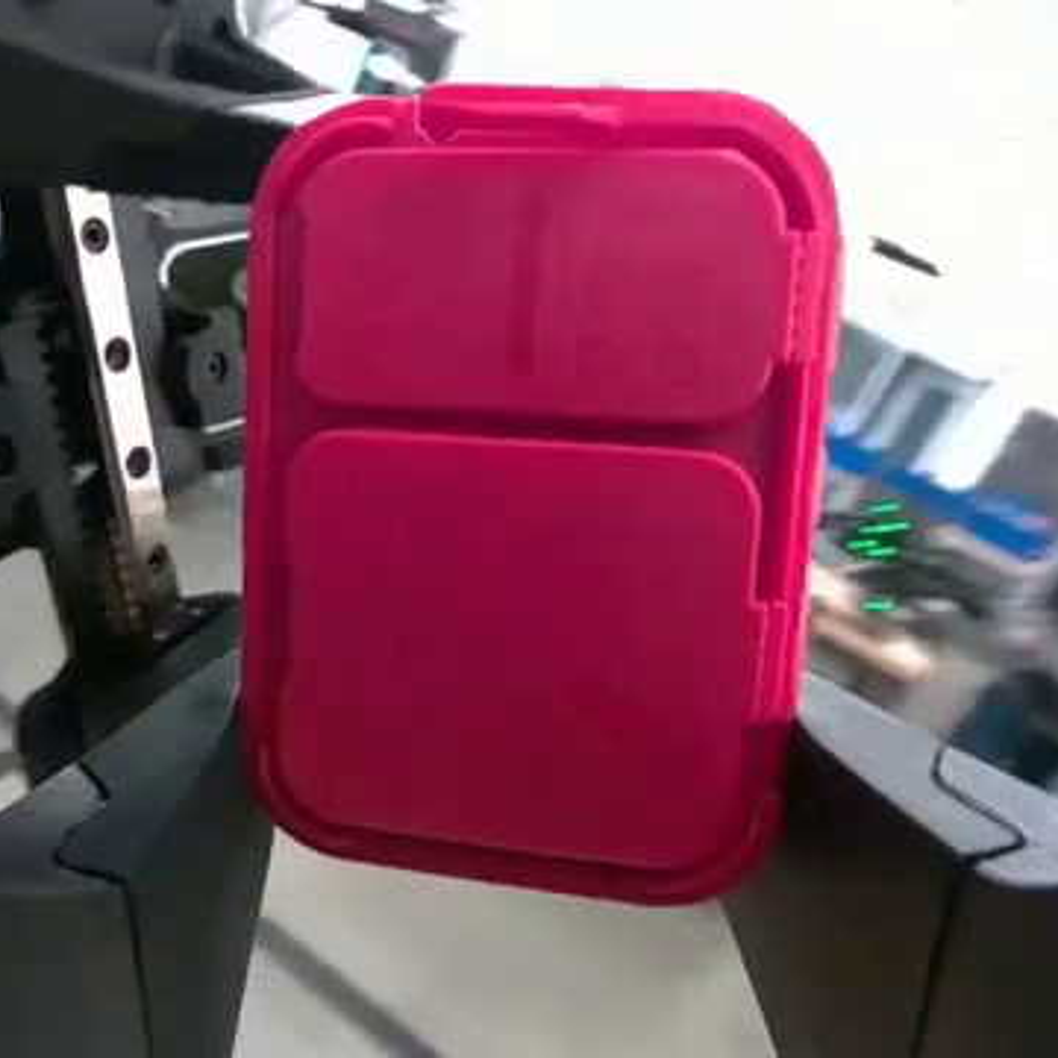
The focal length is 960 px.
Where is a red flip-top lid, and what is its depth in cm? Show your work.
Pixel: (545, 263)
Endpoints: (524, 882), (550, 92)
Size in the image = sqrt((550 - 524)**2 + (882 - 92)**2) = 790 px
Physical size ~ 6.5 cm
Distance = focal length * physical size / size in the image = 960 * 6.5 / 790 = 7.9 cm
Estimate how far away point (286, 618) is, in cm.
8.4
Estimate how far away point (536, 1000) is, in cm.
217.9
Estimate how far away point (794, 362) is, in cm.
7.6
